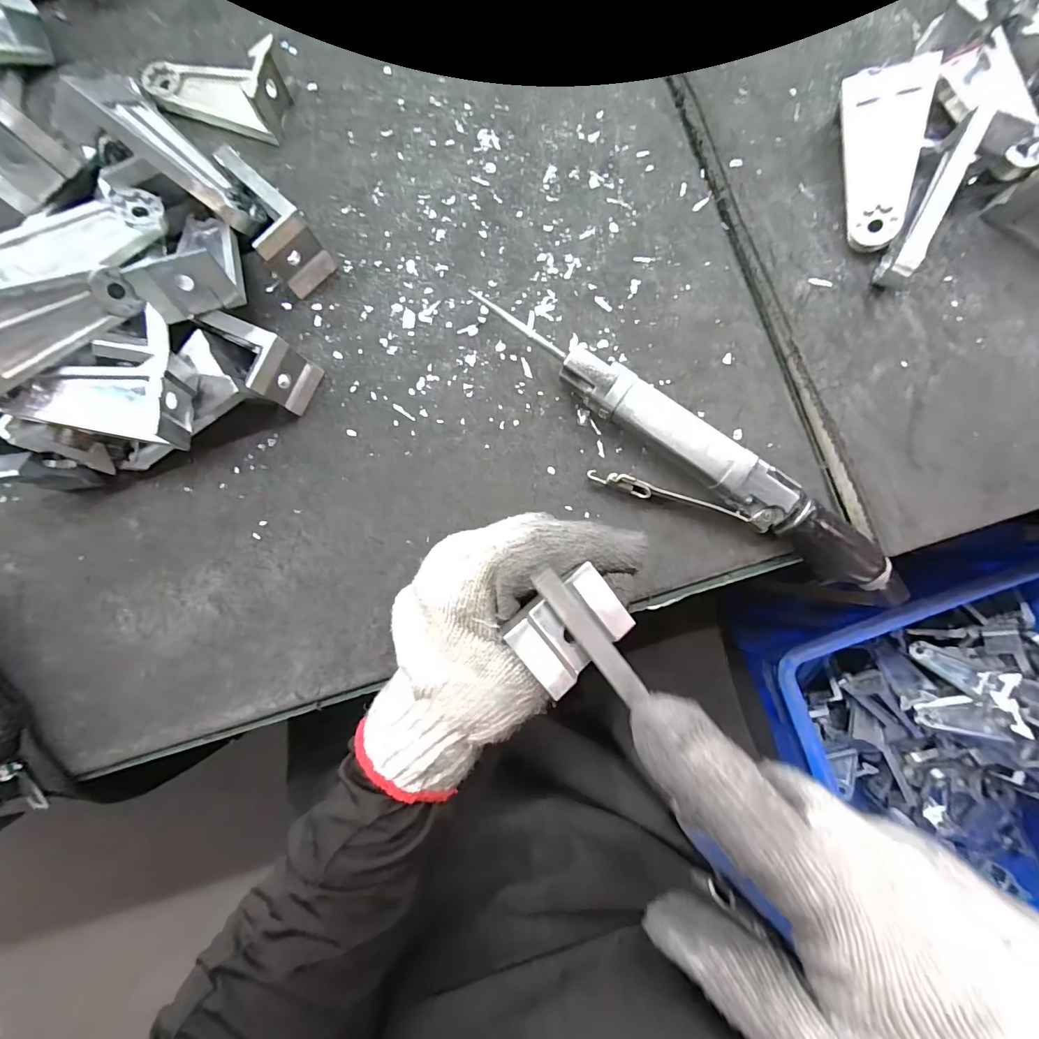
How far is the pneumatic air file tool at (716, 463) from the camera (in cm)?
25.9
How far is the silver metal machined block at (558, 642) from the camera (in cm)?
17.7
